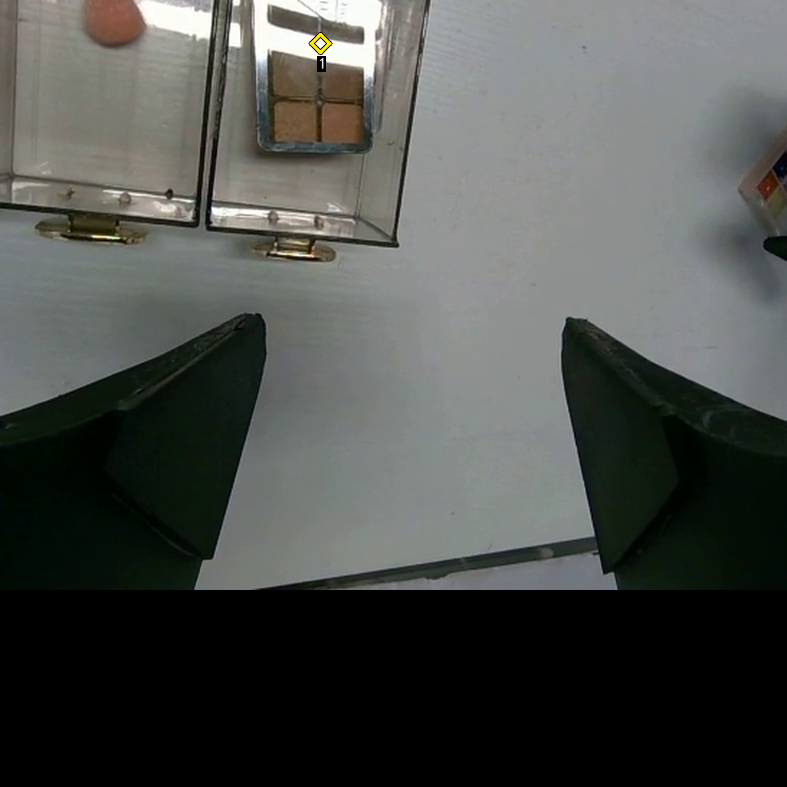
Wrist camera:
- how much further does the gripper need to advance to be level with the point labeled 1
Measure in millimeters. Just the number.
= 147
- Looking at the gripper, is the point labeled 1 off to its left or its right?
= left
